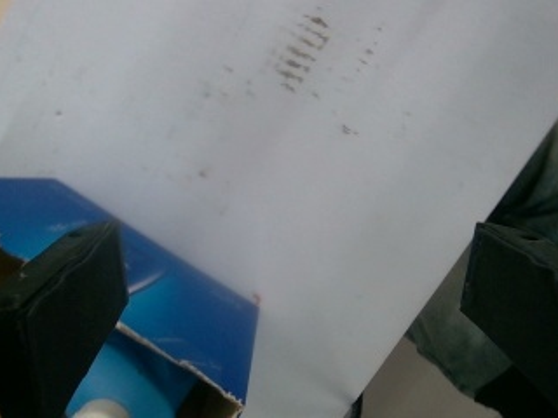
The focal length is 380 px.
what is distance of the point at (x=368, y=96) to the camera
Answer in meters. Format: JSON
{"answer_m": 0.365}
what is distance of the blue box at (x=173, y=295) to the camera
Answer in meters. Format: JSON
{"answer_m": 0.297}
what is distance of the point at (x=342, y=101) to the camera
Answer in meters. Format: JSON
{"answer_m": 0.364}
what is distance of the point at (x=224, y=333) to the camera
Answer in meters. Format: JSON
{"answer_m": 0.290}
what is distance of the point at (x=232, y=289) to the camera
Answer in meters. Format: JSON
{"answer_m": 0.382}
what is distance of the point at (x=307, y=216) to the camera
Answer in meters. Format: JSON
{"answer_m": 0.375}
